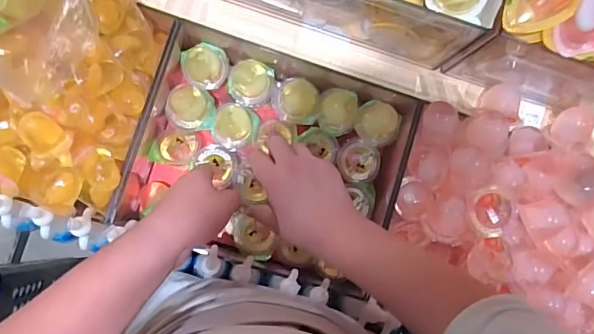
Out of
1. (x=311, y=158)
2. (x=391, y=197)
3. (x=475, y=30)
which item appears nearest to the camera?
(x=475, y=30)

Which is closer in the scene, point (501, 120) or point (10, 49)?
point (10, 49)

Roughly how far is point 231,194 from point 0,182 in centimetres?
23.9

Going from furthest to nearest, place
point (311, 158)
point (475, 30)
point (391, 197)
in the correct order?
1. point (391, 197)
2. point (311, 158)
3. point (475, 30)

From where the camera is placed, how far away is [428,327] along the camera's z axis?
392 mm

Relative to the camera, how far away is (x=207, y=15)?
54.4 centimetres

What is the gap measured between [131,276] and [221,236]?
0.259m

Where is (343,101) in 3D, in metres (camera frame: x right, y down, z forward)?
(0.059, -0.083, 0.581)

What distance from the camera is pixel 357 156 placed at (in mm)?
596

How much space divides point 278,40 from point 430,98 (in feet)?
0.646

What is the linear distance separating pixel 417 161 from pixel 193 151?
0.901 ft

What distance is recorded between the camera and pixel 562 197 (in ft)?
1.713

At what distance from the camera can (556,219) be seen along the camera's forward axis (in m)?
0.496

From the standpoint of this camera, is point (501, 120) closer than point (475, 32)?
No

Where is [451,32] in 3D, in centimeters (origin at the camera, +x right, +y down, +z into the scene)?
(15.5, -13.5, 46.2)

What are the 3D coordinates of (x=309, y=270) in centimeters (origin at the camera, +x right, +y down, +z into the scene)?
(1.6, 13.2, 58.7)

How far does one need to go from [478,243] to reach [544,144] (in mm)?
148

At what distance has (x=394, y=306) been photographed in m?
0.414

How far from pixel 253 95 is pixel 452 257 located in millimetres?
318

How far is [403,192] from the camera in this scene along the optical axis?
56.6 cm

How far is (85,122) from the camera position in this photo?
1.670ft

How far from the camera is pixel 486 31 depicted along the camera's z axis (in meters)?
0.437
